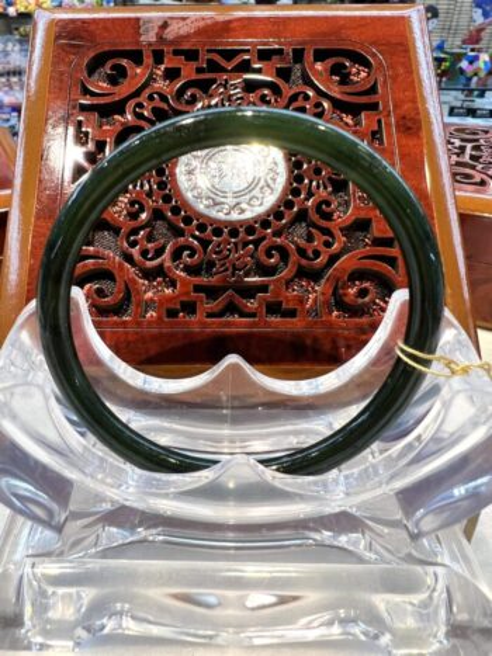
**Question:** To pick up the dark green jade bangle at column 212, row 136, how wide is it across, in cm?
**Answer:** Looks like 7.3 cm.

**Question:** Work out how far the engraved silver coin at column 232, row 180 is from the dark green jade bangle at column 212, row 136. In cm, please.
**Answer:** 7.1 cm

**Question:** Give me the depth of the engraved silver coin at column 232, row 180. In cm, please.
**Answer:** About 24.5 cm.

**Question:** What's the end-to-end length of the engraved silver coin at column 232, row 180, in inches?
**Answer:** Estimated 1.1 in.

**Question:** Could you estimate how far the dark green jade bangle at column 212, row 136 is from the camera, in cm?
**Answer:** I'd say 17.4 cm.

